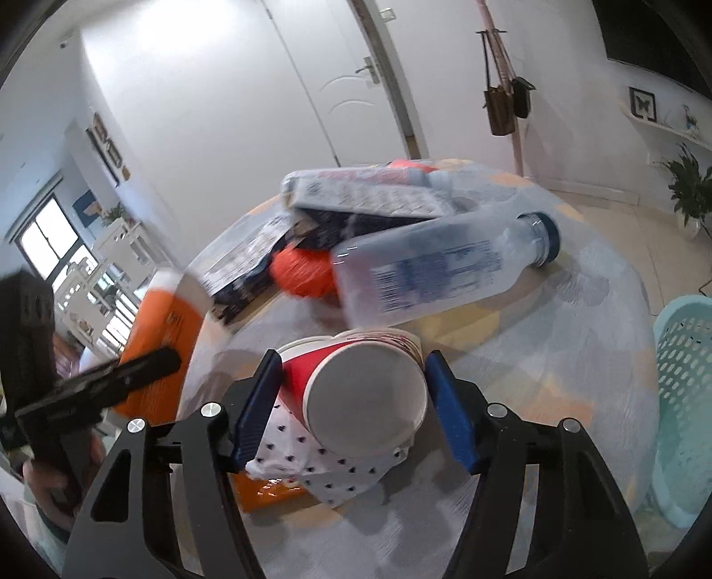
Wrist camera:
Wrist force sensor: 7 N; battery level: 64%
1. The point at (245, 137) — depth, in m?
1.59
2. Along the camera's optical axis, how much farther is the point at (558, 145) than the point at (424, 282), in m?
0.98
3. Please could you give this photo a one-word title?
Clutter
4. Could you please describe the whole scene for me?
The view looks across a cluttered table in a bright room with white walls and a door. A gripper holds a red and white cup-like object with its pale round end facing the camera, and a clear bottle with a dark cap lies beyond it among other items. An orange cup-like object stands at the left, and a pale teal basket with holes is at the right.
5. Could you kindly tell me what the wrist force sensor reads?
The wrist force sensor reads 7 N.
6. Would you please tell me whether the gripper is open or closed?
Partly open, around an object
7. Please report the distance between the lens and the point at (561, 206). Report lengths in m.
0.21
